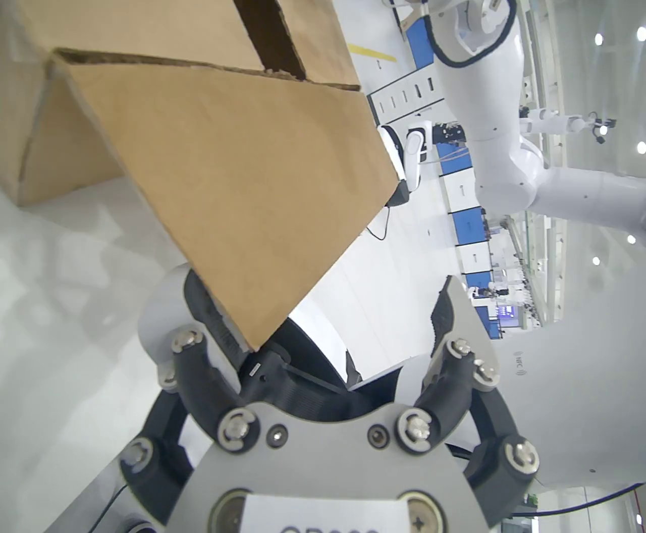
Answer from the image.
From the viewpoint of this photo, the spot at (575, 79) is 3.931 m away.
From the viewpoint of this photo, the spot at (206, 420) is 0.062 m away.
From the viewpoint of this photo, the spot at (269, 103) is 0.148 m away.
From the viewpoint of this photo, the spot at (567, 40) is 3.711 m away.
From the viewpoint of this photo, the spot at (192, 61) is 0.108 m away.
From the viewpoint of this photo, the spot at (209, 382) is 0.068 m away.
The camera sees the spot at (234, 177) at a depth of 0.119 m.
